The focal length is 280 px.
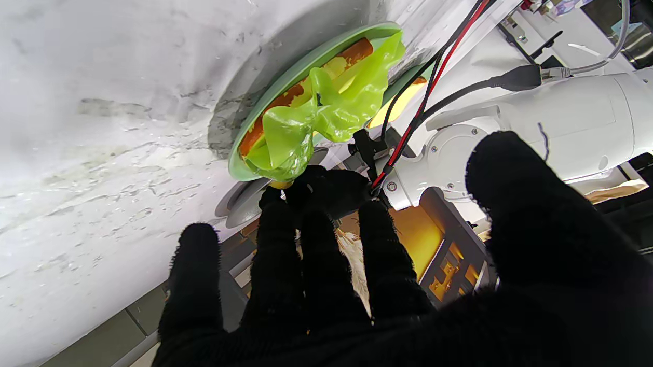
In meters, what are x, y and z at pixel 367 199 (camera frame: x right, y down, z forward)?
(0.053, 0.021, 0.368)

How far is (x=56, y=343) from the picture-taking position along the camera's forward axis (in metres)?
0.349

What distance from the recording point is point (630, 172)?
164.4 cm

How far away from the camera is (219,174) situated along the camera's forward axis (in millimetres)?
263

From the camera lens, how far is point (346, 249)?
0.825 meters

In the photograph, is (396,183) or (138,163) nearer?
(138,163)

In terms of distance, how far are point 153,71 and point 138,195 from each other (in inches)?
4.23

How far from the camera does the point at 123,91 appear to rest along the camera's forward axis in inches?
4.45

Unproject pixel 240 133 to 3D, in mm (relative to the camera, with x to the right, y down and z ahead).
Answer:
(-54, -31, 177)

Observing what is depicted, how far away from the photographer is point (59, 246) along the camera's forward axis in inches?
6.94

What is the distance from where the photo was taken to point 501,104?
28.7cm

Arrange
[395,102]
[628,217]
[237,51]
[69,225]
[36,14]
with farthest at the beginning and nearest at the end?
1. [628,217]
2. [395,102]
3. [69,225]
4. [237,51]
5. [36,14]

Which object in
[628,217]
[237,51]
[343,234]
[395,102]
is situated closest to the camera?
[237,51]

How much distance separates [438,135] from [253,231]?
19.45 inches

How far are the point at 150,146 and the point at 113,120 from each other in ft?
0.113

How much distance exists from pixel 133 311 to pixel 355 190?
0.433 metres

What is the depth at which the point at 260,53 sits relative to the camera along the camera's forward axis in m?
0.154

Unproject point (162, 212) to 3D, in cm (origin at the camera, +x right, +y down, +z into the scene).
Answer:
(-14.1, 2.5, 24.4)

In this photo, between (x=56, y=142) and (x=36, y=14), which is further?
(x=56, y=142)

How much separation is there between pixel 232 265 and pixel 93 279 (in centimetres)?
35.8

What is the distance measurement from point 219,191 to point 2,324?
0.613 feet

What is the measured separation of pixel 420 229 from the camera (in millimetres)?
1097
